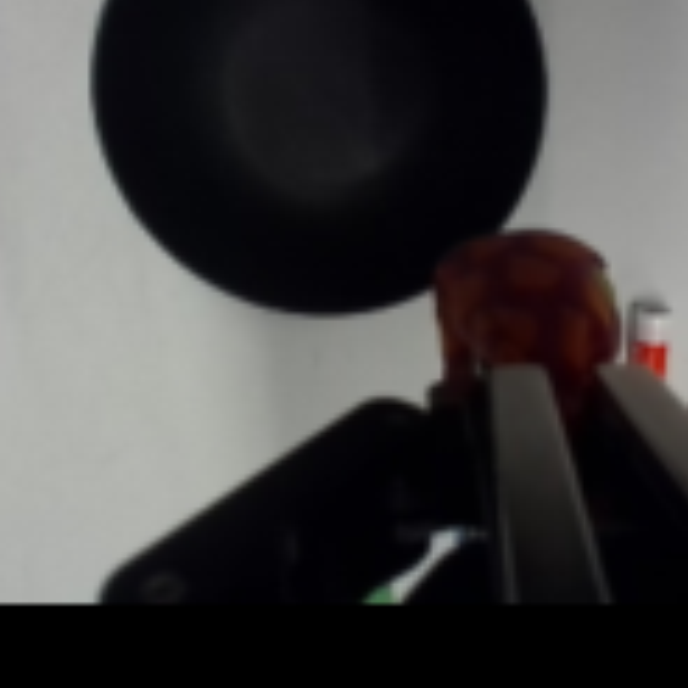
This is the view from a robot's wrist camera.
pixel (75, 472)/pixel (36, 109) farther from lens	pixel (75, 472)
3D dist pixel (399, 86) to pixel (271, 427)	19.4cm
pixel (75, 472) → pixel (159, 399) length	6.6cm
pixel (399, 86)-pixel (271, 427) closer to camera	pixel (399, 86)
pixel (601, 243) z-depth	33.5cm
